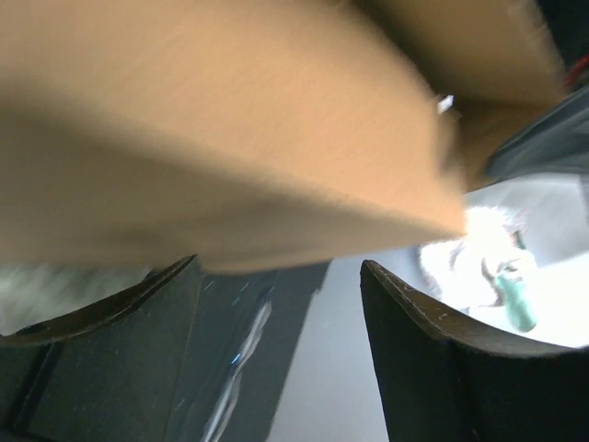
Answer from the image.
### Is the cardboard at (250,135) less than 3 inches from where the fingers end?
yes

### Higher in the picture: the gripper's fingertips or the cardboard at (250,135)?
the cardboard at (250,135)

